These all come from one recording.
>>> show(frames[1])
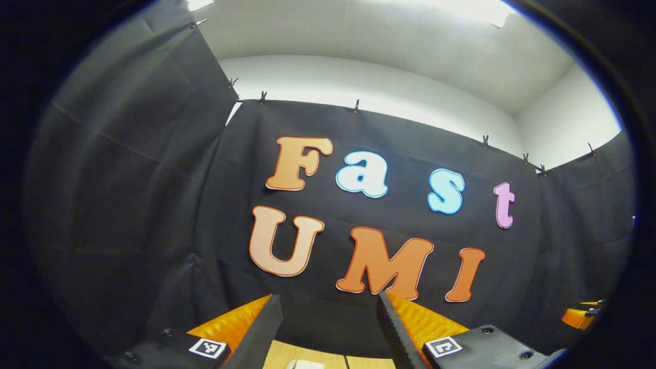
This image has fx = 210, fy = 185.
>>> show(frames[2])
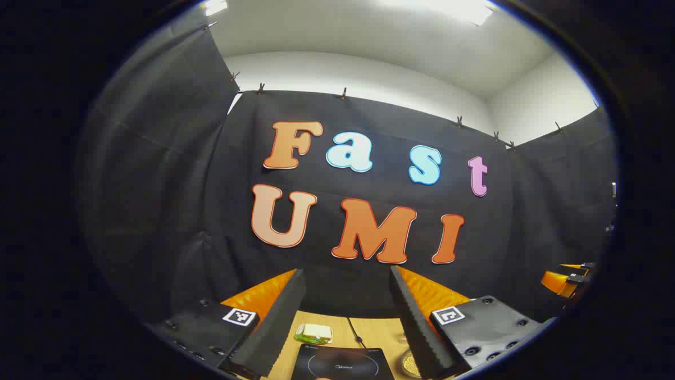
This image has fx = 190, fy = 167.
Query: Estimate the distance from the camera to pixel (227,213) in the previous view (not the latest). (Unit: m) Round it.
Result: I'd estimate 0.83 m.
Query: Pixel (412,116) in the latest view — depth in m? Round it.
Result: Maybe 0.95 m.
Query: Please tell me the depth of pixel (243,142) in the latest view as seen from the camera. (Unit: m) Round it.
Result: Approximately 0.88 m.
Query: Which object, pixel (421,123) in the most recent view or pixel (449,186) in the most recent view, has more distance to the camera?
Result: Pixel (421,123) in the most recent view is more distant.
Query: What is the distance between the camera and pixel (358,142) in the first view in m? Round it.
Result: The camera is 0.93 m from pixel (358,142) in the first view.
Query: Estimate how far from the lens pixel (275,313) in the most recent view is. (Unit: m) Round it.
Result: Around 0.09 m.
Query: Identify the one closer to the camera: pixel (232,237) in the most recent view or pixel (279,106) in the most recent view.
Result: Pixel (232,237) in the most recent view sits closer.
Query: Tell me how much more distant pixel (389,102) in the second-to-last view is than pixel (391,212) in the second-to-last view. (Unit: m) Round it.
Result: by 1.05 m
